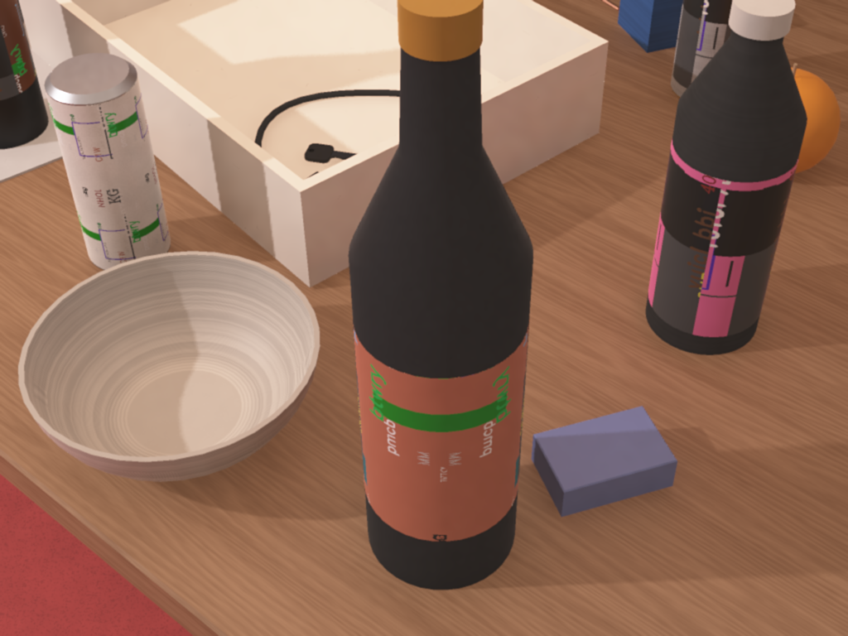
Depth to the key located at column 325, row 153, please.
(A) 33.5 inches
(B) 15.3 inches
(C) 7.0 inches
A

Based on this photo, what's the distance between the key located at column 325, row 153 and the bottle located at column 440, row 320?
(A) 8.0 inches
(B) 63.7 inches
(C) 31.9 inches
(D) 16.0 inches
D

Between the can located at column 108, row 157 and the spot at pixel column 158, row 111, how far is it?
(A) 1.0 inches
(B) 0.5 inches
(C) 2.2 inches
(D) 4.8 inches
D

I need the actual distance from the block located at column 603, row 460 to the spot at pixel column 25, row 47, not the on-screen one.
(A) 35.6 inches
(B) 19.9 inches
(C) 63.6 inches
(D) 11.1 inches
B

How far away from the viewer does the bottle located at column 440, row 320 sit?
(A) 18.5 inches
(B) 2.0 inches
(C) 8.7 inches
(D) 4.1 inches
A

